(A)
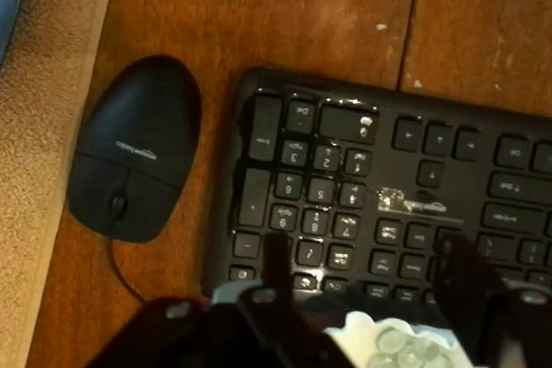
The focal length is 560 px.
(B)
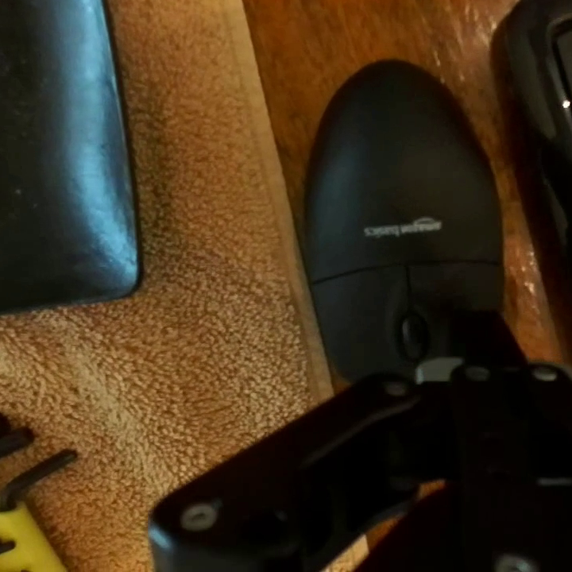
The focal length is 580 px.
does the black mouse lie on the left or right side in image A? left
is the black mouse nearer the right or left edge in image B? right
